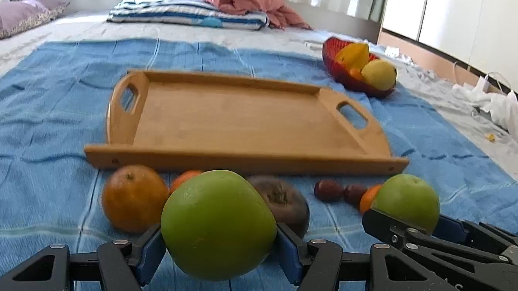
Toward the dark brown fruit at pixel (280, 202) in the image: is the empty wooden tray at pixel (238, 120) moved up or down?

down

If the robot picked up the purple pillow at pixel (6, 21), which horizontal direction would it need to carry it to reach the dark brown fruit at pixel (280, 202)?

right

Is the purple pillow at pixel (6, 21) sitting left or right of the green apple in the photo?

left

which direction in depth does the green apple travel to get to the purple pillow at pixel (6, 21): farther from the camera or closer to it?

farther

